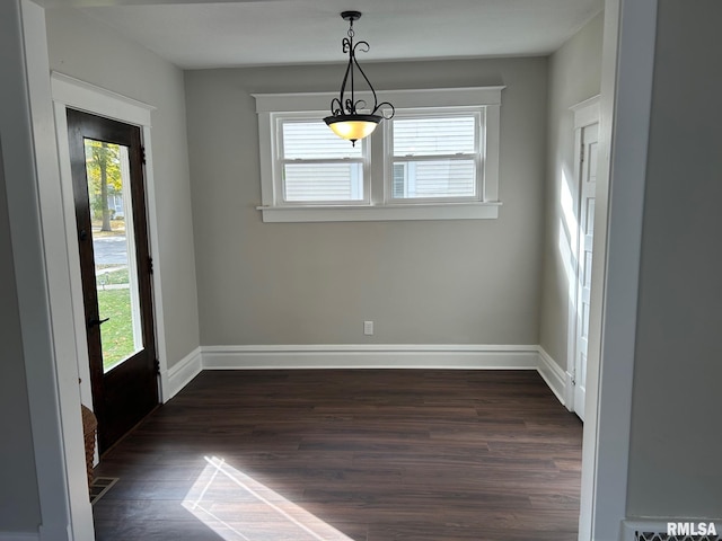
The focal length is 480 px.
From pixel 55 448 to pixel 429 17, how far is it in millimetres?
3096

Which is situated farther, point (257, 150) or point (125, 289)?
point (257, 150)

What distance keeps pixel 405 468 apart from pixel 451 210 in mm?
2234

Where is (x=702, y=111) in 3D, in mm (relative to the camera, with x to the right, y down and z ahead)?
(1206, -564, 1693)

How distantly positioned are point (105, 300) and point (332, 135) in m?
2.27

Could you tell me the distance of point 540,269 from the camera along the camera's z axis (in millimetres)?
4242

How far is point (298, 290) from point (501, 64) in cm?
262

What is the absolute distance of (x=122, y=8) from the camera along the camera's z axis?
2785 mm

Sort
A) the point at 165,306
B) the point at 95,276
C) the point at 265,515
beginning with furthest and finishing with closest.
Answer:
the point at 165,306
the point at 95,276
the point at 265,515

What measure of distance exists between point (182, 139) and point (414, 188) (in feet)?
6.79

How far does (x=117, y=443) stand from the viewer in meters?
3.19

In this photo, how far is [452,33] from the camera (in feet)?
11.0

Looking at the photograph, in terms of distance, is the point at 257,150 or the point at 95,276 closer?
the point at 95,276

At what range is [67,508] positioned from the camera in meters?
2.04

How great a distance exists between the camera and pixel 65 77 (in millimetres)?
2629

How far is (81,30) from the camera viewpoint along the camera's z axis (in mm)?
2818

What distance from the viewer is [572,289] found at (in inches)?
138

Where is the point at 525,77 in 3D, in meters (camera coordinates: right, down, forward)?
(1.37, -1.62, 4.01)

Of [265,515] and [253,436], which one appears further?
[253,436]

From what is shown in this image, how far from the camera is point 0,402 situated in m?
1.99

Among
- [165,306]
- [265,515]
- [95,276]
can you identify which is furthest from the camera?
[165,306]

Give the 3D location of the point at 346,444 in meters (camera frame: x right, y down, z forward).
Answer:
(-0.09, 1.14, 3.12)

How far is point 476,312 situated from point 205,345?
8.35 ft
